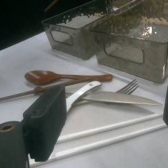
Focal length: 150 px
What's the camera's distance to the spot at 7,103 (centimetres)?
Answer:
~30.2 centimetres.
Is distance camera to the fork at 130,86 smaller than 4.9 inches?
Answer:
No.
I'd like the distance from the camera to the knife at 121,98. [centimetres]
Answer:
~22.5 centimetres.
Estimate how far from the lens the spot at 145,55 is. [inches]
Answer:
~9.1 inches.
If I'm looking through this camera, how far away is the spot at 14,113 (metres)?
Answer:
~0.274 metres.
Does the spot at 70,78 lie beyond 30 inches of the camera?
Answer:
No.
